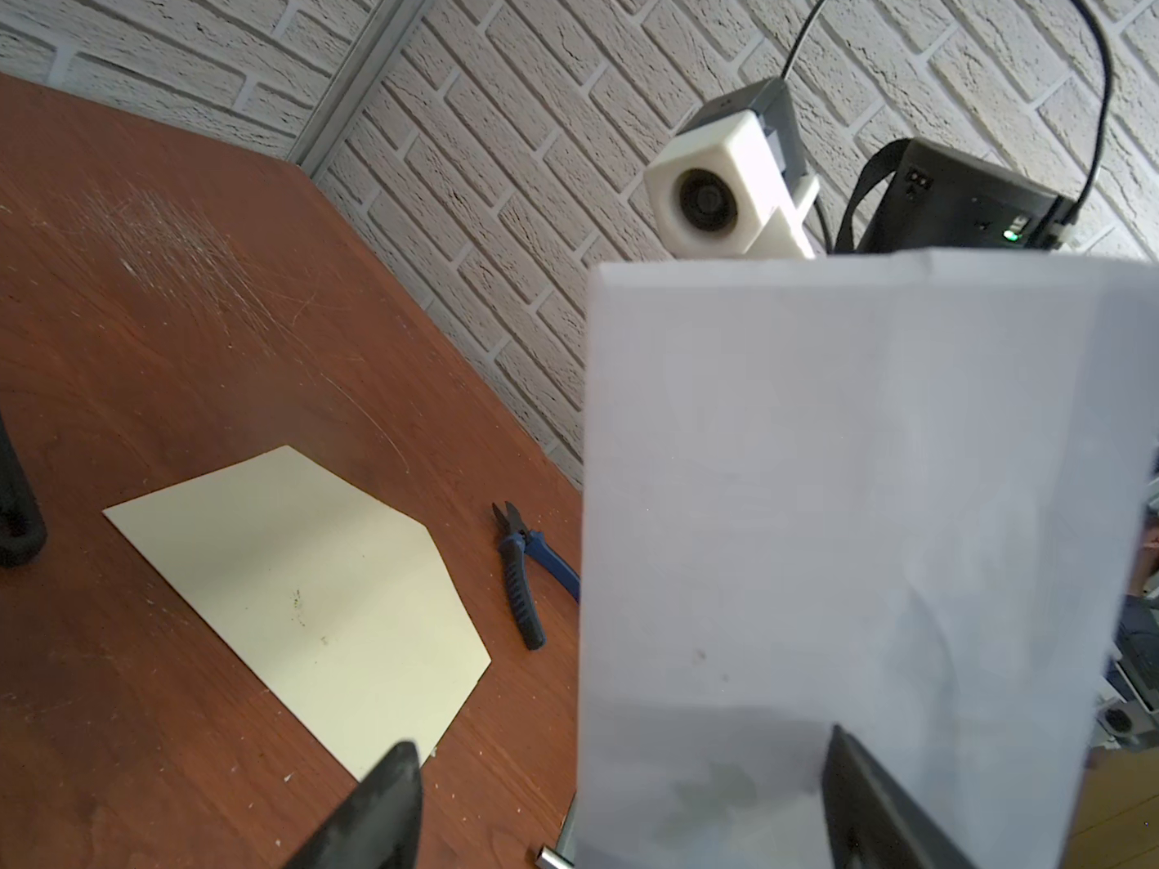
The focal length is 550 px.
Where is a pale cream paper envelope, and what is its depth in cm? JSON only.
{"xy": [314, 581], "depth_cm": 36.6}
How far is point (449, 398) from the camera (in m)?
0.654
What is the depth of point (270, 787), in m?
0.276
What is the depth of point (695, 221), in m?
0.172
